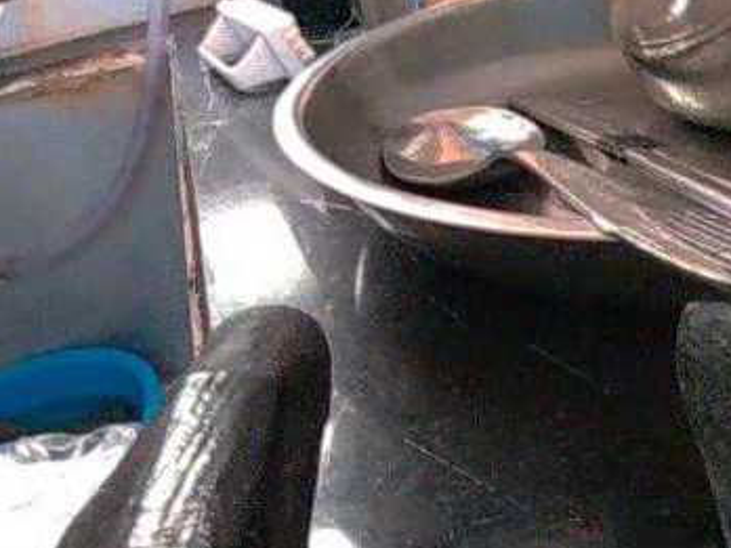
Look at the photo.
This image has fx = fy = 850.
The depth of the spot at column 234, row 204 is 9.4 inches.
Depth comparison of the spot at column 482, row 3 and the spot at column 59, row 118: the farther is the spot at column 59, row 118.
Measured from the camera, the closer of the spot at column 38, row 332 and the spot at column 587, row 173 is the spot at column 587, row 173.
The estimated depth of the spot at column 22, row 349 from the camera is 21.0 inches.
